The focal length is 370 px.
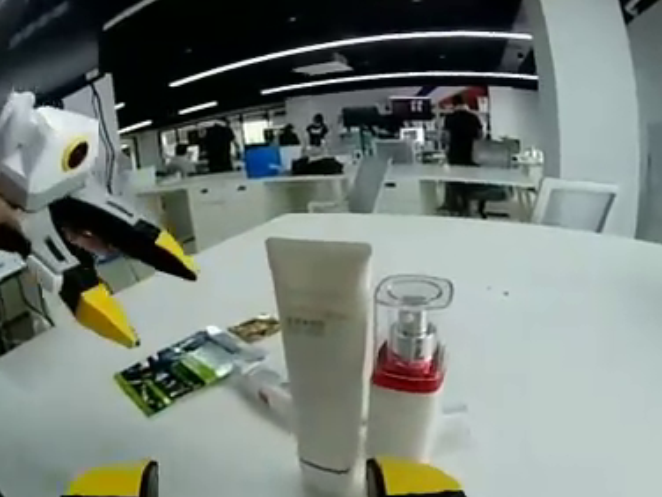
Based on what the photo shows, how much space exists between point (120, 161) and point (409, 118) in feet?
12.611

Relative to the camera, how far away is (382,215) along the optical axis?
1.179 meters

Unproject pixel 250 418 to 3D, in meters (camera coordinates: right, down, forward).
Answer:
(-0.073, 0.161, 0.321)

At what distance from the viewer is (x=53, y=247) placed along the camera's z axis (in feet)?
0.679

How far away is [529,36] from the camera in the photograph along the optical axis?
383.1 cm

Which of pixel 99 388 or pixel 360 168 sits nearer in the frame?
pixel 99 388

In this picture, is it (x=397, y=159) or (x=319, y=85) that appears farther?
(x=319, y=85)

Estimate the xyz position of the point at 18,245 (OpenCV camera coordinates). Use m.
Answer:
(-0.236, -0.011, 0.212)

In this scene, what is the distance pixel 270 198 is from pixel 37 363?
251.1cm

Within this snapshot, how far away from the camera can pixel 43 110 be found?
0.196 meters

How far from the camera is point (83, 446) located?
0.263 metres

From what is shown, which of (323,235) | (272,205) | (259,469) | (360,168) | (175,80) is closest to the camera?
(259,469)

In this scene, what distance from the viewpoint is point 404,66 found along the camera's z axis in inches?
209.95

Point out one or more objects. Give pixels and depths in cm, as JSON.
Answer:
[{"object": "red-collared pump bottle", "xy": [409, 369], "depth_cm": 17.8}]

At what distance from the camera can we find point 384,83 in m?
5.478

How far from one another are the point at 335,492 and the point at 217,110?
19.356ft

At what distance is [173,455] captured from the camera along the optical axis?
267 millimetres

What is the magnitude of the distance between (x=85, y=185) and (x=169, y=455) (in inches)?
9.76
